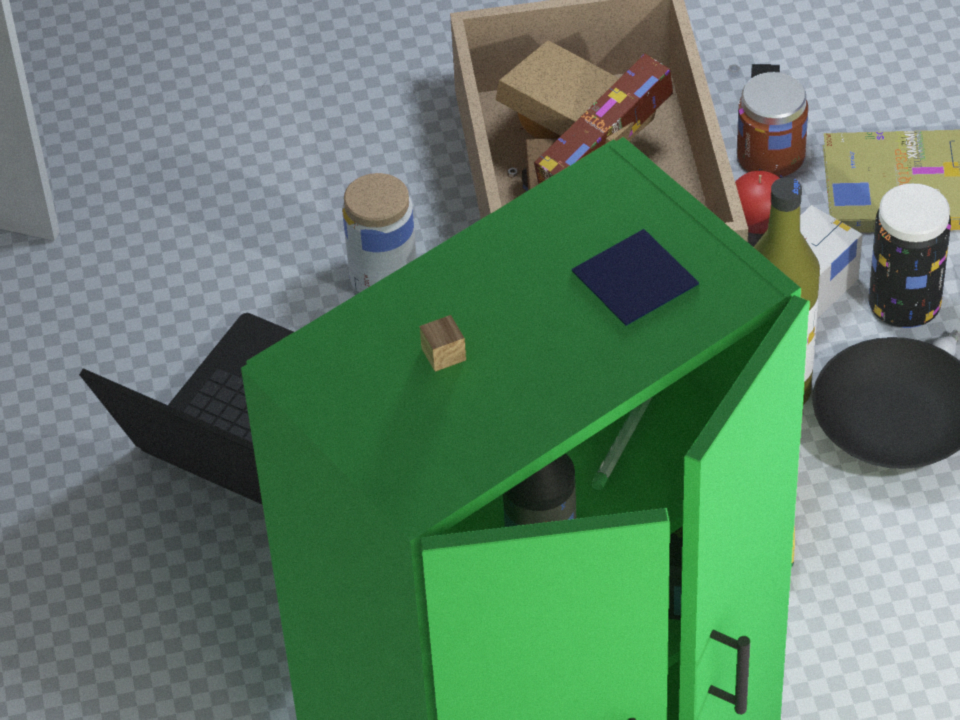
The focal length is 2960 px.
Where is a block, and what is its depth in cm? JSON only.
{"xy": [442, 343], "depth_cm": 230.8}
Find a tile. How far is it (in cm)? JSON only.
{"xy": [635, 277], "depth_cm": 237.7}
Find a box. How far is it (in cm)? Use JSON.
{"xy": [610, 115], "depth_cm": 318.9}
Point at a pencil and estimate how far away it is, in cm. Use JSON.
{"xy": [619, 445], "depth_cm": 251.0}
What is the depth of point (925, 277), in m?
3.07
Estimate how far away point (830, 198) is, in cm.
323.2
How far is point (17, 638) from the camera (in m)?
2.92
